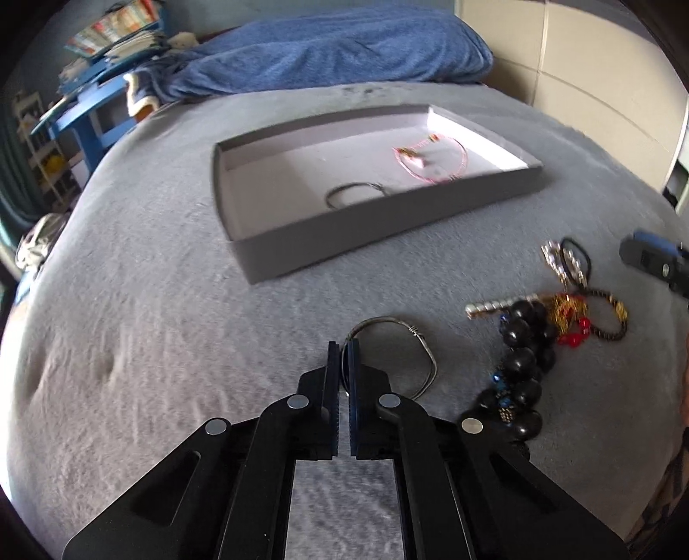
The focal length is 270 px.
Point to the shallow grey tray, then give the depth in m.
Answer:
(365, 233), 0.159 m

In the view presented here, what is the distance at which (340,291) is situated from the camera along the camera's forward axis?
149mm

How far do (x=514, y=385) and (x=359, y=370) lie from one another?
7.1cm

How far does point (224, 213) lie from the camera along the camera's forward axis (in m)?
0.156

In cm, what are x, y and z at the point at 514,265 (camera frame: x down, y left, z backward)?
(-1.4, -11.9, -15.8)

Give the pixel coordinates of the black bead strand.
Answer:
[522, 361]

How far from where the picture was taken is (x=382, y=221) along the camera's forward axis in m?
0.157

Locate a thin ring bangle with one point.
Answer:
(354, 194)

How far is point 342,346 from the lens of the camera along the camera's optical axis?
128 millimetres

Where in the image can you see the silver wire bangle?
[400,357]

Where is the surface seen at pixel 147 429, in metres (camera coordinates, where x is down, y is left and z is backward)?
(0.076, 0.104, -0.095)

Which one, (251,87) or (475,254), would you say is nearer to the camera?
(475,254)

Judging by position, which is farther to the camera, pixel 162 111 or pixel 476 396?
pixel 162 111

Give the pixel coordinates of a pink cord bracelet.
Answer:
[429,161]

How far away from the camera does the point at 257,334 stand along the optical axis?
13.4cm

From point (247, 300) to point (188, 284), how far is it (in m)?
0.050

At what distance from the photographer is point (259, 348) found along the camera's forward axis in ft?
0.423

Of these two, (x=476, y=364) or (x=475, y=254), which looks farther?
(x=475, y=254)

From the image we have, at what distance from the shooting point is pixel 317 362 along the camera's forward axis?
0.124 m

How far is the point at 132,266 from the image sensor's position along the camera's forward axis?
16.9 centimetres

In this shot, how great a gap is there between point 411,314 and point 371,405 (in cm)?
7.3

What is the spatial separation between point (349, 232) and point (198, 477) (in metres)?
0.139
